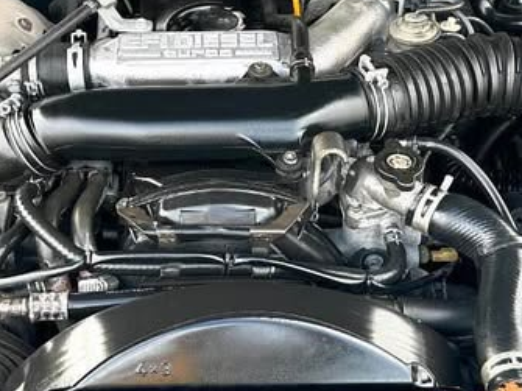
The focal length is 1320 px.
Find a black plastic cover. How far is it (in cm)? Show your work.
Location: (236, 349)
Endpoints: (24, 365), (447, 343)
Size in pixels = sqrt((447 - 24)^2 + (365 - 343)^2) = 424 px
Real size: about 30.8 cm
Distance from the camera = focal length * real size / size in pixels = 1320 * 30.8 / 424 = 95.9 cm
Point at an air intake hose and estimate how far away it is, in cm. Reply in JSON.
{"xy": [324, 105], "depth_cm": 108.2}
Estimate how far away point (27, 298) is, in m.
1.05
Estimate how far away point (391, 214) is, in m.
1.09
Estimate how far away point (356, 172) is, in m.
1.09
